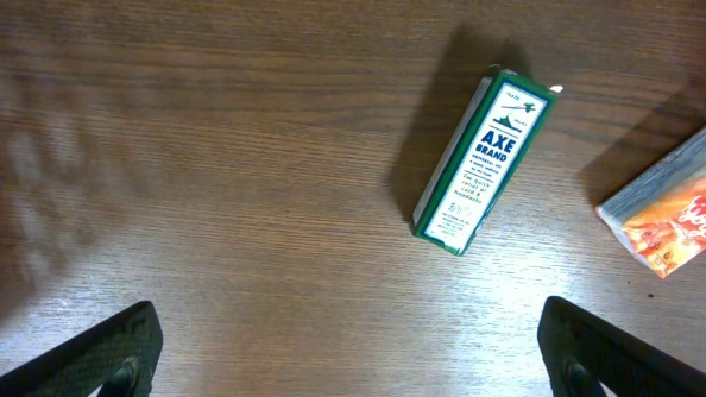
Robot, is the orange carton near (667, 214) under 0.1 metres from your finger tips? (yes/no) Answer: no
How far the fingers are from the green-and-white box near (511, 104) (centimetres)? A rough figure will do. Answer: 13 centimetres
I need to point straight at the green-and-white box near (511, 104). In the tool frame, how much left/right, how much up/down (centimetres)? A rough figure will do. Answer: right: 7 centimetres, up: 3 centimetres
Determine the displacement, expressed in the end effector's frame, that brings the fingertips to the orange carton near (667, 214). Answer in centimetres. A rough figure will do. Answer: right: 17 centimetres, down: 3 centimetres, forward: 10 centimetres
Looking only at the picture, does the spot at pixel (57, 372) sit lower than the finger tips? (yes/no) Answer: yes
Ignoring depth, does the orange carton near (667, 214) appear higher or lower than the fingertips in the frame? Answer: higher
